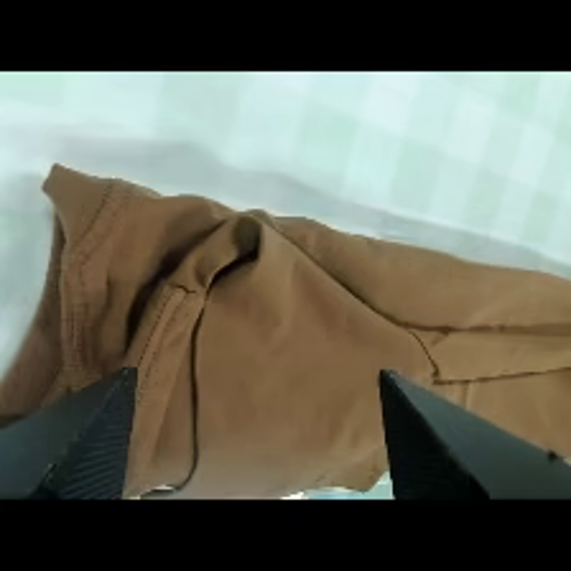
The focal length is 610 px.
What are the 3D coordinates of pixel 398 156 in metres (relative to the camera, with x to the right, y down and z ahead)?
(0.076, -0.080, 0.353)

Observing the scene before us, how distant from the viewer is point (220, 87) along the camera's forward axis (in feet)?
0.893

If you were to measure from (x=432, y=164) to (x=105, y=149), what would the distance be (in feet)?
0.677

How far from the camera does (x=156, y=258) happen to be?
266mm

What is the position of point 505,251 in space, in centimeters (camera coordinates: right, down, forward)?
(17.5, -3.3, 44.8)

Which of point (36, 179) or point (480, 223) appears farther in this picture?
point (480, 223)

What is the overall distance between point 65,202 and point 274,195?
107 millimetres

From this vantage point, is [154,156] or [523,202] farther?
[523,202]

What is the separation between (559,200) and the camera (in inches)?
18.59

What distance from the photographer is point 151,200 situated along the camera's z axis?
26.0 centimetres

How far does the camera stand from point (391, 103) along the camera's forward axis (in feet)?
1.104

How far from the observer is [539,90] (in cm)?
41.3

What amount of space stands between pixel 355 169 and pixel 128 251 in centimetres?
14.1

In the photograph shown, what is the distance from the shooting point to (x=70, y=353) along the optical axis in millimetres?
258

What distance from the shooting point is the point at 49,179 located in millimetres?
238

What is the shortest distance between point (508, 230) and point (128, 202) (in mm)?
299

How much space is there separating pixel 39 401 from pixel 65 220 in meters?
0.081

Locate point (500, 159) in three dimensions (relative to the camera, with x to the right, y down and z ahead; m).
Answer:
(0.158, -0.092, 0.411)

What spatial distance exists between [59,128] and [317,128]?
131 millimetres

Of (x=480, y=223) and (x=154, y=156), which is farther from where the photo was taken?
(x=480, y=223)

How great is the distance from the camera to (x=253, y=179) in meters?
0.298
